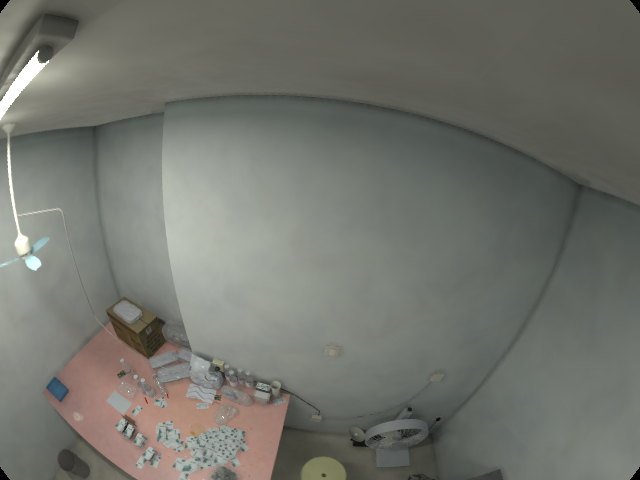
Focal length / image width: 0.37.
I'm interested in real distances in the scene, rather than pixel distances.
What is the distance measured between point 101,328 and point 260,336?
1872 mm

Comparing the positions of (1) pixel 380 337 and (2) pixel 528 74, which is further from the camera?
(1) pixel 380 337

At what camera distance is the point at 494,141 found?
2.574 feet

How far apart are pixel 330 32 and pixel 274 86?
481mm

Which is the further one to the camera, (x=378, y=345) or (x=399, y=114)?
(x=378, y=345)

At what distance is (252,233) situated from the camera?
1.06 meters

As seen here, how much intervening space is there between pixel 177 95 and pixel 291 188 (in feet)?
2.20

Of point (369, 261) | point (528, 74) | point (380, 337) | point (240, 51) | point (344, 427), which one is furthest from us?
point (344, 427)

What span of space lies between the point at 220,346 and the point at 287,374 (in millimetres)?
495

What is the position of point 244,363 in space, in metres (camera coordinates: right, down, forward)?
(-0.526, 0.861, 1.437)

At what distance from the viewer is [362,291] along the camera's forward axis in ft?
3.66

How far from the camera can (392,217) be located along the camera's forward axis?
97.0cm

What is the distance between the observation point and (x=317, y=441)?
167.4 centimetres

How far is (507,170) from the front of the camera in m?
0.82

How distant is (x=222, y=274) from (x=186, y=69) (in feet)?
3.21

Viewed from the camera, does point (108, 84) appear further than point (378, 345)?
No

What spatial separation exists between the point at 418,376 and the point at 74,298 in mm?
2854

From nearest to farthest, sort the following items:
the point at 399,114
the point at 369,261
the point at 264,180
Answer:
the point at 399,114 < the point at 264,180 < the point at 369,261

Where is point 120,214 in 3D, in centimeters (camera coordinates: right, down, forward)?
(-166.0, -21.2, 146.8)

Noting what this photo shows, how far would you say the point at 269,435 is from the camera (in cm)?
114.6

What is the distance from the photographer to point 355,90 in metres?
0.64

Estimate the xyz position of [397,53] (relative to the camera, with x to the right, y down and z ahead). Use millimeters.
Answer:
(142, -341, 322)

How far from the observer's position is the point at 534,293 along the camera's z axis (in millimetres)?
1026
